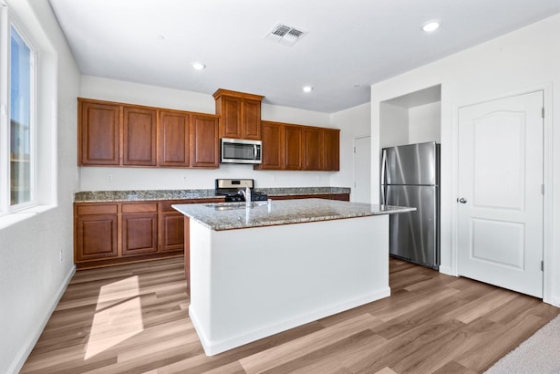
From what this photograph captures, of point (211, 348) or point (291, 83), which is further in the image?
point (291, 83)

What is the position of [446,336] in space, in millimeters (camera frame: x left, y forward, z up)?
(-1170, 1968, -1050)

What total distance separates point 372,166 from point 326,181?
1.94 m

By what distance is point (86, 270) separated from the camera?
3471 millimetres

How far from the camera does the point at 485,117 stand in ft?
9.71

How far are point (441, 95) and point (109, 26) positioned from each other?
361 cm

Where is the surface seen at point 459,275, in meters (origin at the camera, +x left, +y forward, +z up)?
(-2.06, 3.22, -1.02)

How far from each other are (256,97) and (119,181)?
2.48m

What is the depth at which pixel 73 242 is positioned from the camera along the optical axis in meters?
3.33

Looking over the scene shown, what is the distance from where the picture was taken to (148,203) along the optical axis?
387 centimetres

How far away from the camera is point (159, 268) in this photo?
353 centimetres

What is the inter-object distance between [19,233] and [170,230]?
7.78ft

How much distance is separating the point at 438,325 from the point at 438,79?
2733 mm

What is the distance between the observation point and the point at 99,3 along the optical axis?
2.29m

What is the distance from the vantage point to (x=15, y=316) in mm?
1579

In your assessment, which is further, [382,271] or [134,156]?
[134,156]

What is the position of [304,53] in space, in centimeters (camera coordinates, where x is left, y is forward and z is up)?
(-27, 318, 150)

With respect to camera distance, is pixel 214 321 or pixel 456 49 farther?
pixel 456 49

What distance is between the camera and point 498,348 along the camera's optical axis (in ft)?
5.96

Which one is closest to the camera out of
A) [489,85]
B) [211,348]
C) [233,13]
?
[211,348]

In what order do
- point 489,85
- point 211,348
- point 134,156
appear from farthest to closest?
point 134,156 > point 489,85 > point 211,348

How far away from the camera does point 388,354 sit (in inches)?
69.4

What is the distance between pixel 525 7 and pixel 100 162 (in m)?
4.74
